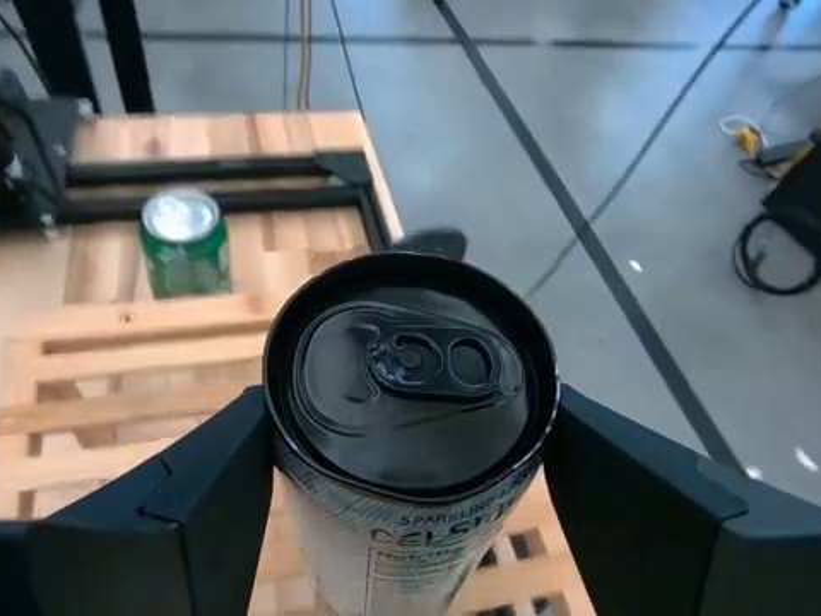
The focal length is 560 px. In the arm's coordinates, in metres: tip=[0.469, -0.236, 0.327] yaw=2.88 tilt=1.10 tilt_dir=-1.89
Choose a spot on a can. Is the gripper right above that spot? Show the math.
Can: at (413, 379)
Spot straight below the gripper: (414, 404)
Offset right in the picture ≈ -0.003 m
Offset up in the picture ≈ -0.004 m
Picture right, in the arm's axes = (cos(yaw), sin(yaw)) = (cos(2.88), sin(2.88)) = (-0.966, 0.259)
Picture up, in the arm's axes = (-sin(yaw), cos(yaw)) = (-0.259, -0.966)
Move = offset right × picture right + offset up × picture up = -0.003 × (-0.966, 0.259) + (-0.004) × (-0.259, -0.966) = (0.004, 0.003) m
Goal = tip + move = (0.469, -0.236) + (0.004, 0.003) = (0.473, -0.233) m
Length of the move = √(0.004² + 0.003²) = 0.005 m
Lined up (within 0.02 m)? 0.005 < 0.02, so yes
